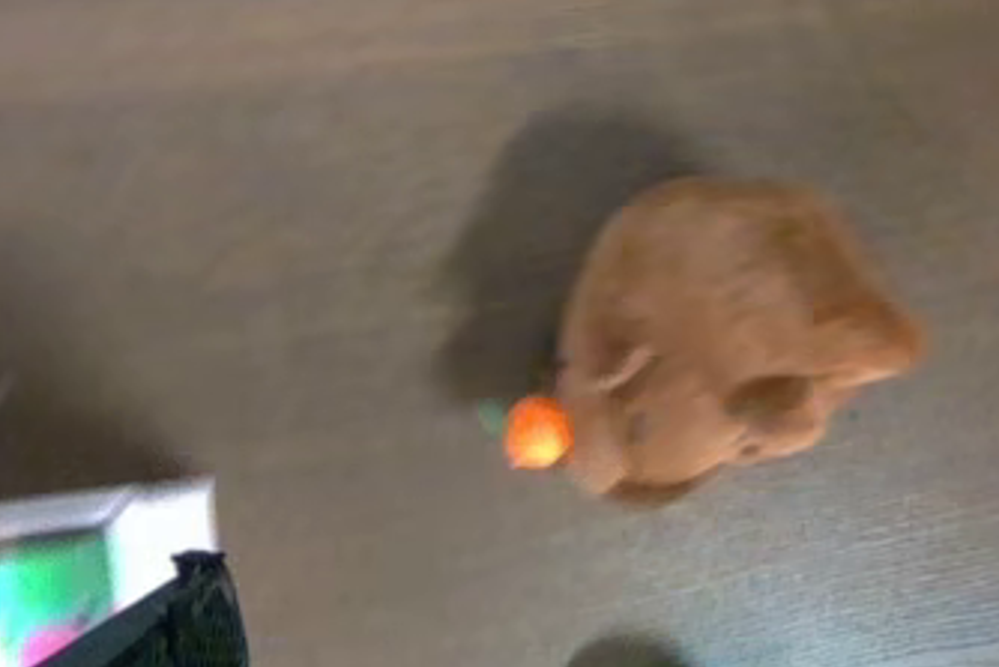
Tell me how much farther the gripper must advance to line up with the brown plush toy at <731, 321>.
18.8 cm
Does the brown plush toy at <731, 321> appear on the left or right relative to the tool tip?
Right
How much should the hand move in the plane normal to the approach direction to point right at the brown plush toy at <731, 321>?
Right by 3.4 cm, then down by 6.7 cm
